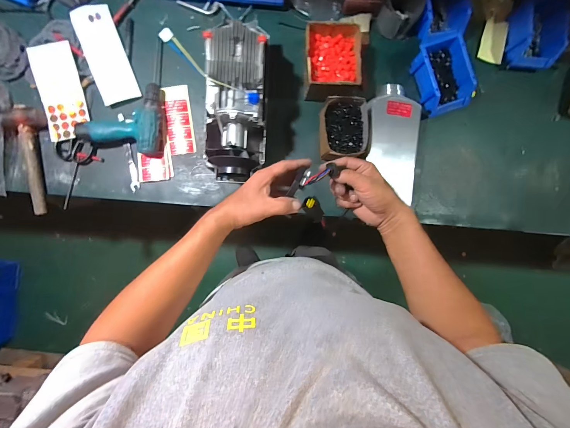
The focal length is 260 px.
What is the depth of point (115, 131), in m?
0.664
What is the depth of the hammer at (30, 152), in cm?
68.4
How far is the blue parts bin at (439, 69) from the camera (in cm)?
73.0
